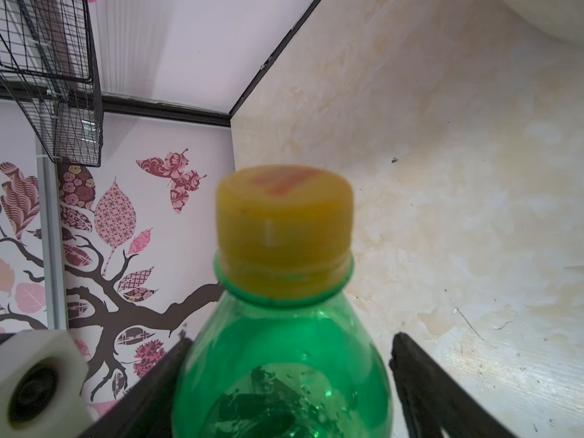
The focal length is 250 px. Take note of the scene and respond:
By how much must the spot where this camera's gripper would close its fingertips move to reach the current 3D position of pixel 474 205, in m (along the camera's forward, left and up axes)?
(0.157, -0.190, 0.060)

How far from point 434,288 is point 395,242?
2.69 inches

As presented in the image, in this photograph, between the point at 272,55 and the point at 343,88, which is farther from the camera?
the point at 272,55

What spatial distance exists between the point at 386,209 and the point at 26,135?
789 mm

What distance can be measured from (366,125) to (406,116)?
0.062 meters

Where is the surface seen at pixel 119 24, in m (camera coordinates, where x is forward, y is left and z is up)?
(0.456, 0.332, 0.350)

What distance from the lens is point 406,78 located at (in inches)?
11.79

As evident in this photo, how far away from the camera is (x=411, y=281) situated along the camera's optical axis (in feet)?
1.048

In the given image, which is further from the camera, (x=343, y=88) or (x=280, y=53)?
(x=280, y=53)

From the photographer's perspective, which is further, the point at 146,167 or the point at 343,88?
the point at 146,167

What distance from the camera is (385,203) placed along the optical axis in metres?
0.339

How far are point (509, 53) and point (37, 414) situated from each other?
1.280 ft

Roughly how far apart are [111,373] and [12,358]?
0.681 metres

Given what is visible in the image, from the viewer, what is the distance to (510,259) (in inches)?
9.24

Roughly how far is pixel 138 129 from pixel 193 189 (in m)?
0.215

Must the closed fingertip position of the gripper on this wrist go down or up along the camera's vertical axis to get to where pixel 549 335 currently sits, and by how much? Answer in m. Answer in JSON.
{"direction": "down", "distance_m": 0.048}

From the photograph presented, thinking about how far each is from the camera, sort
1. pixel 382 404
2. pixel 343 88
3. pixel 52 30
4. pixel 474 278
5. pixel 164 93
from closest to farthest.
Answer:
pixel 382 404 → pixel 474 278 → pixel 343 88 → pixel 52 30 → pixel 164 93

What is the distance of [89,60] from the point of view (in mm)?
322

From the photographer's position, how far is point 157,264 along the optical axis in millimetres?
686

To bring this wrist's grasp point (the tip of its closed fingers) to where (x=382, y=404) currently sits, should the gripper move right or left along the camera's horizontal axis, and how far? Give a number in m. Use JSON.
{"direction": "right", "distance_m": 0.029}

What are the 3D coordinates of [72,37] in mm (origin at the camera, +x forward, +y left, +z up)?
(436, 402, 312)

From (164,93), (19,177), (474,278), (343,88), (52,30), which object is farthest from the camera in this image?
(164,93)

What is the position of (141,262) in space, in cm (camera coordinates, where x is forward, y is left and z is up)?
(66.5, 40.5, -10.8)

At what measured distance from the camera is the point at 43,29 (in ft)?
1.317

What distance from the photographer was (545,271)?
216 millimetres

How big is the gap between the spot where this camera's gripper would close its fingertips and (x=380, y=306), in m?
0.305

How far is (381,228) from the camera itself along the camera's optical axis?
350 millimetres
